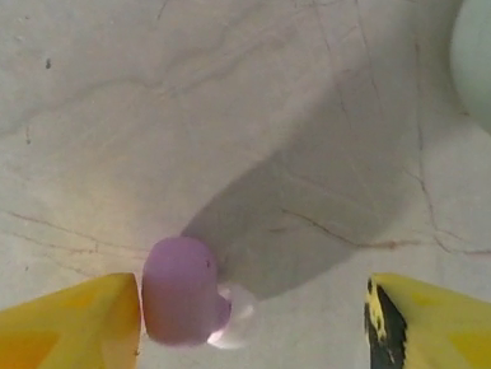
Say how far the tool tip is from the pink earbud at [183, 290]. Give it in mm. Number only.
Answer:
13
